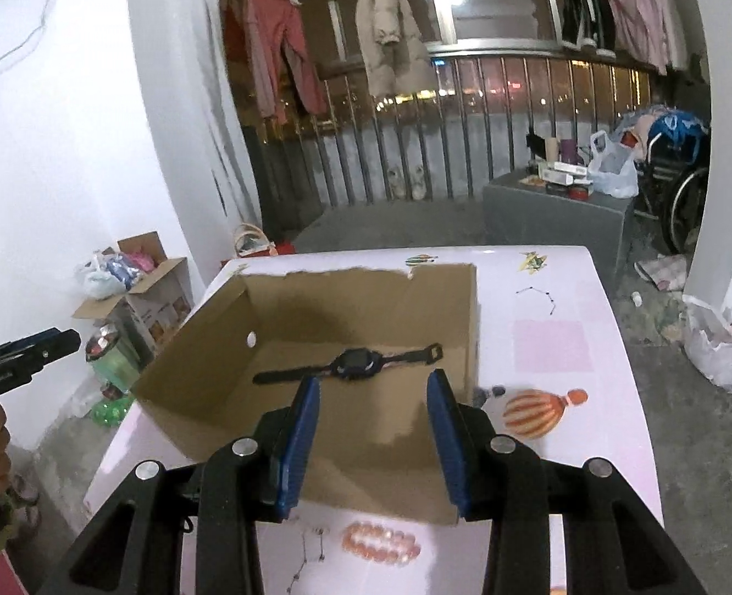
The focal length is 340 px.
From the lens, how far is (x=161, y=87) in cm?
97.5

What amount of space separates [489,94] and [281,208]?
1.585m

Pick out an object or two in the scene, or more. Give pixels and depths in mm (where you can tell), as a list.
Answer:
- open cardboard box [192, 333]: 345 mm
- pink bead bracelet [381, 540]
- grey cabinet [555, 217]: 989 mm
- pink table [555, 343]: 358 mm
- black wristwatch [354, 363]: 383 mm

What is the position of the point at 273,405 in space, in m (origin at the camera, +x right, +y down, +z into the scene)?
(-0.107, 0.125, 0.369)

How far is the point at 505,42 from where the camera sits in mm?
1568

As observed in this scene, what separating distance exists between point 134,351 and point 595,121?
2.892m

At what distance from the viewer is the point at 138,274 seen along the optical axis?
3.858 feet

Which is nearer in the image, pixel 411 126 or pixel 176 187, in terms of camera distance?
pixel 176 187

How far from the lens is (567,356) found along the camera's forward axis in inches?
13.25

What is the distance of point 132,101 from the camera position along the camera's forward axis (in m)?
0.916

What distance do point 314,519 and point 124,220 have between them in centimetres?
160.4

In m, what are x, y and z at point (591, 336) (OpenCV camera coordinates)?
(0.280, 0.047, 0.351)

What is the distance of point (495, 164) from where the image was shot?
206.0 centimetres

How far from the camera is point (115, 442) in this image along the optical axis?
1.132 ft

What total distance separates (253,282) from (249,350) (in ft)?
0.315

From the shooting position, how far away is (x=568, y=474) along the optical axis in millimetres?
66

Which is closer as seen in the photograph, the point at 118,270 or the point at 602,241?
the point at 602,241

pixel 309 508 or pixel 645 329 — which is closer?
pixel 309 508
